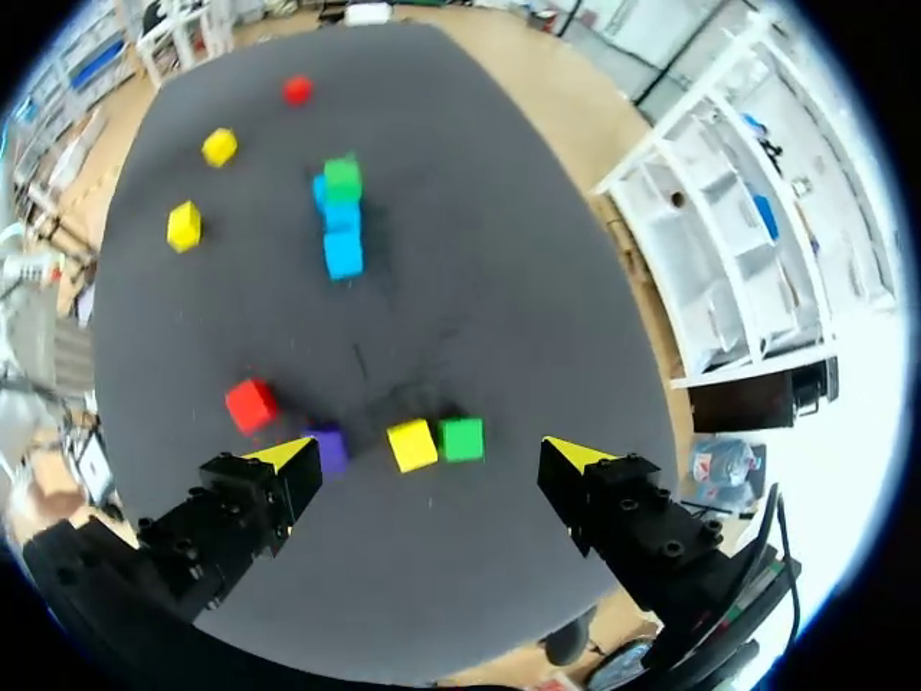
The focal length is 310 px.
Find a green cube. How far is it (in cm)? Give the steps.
Location: (462, 435)
Edges: (441, 441), (483, 438)
Size in pixels = sqrt((483 - 441)**2 + (441 - 438)**2) = 42 px
True size ~ 3.3 cm
Depth = focal length * true size / size in pixels = 310 * 3.3 / 42 = 24.4 cm
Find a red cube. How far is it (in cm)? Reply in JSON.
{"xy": [251, 403], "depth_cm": 19.5}
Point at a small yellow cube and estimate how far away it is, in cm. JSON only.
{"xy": [187, 241], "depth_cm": 22.4}
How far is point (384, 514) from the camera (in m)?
0.226
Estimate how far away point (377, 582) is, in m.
0.207
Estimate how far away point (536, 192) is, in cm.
33.8
